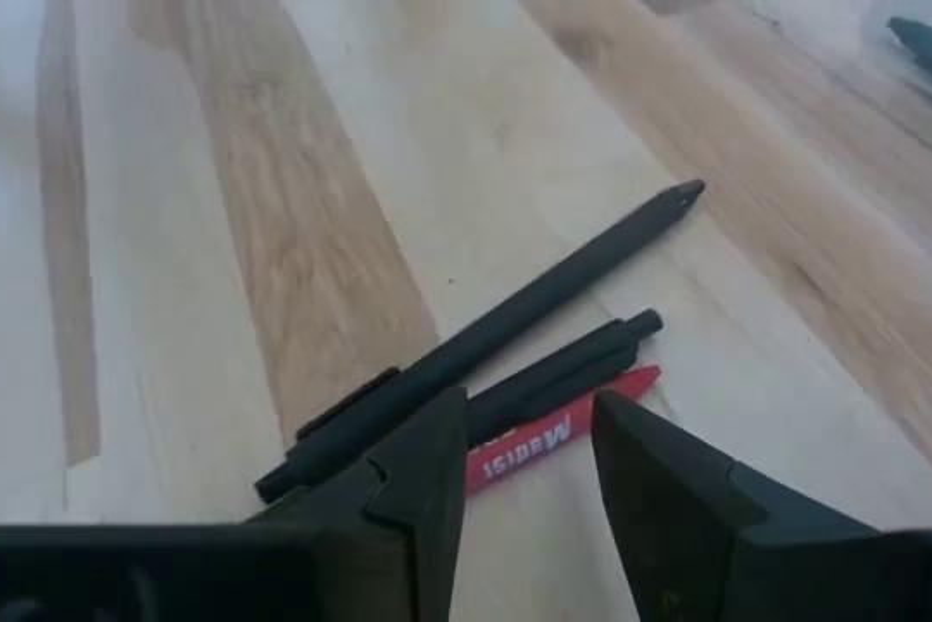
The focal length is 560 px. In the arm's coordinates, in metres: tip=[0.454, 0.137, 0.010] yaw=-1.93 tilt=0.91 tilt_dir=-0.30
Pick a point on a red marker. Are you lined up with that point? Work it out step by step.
Red marker: pixel (554, 431)
Spot straight below the gripper: (531, 448)
Error right in the image ≈ 0.006 m
Error up in the image ≈ 0.004 m
Image right, in the arm's axes = (cos(yaw), sin(yaw)) = (cos(-1.93), sin(-1.93)) = (-0.352, -0.936)
Image up, in the arm's axes = (-sin(yaw), cos(yaw)) = (0.936, -0.352)
Move = error right × image right + error up × image up = 0.006 × (-0.352, -0.936) + 0.004 × (0.936, -0.352) = (0.002, -0.007) m
Goal = tip + move = (0.454, 0.137) + (0.002, -0.007) = (0.456, 0.130) m
Distance to move = √(0.002² + (-0.007)²) = 0.007 m
Lined up (within 0.02 m)? 0.007 < 0.02, so yes
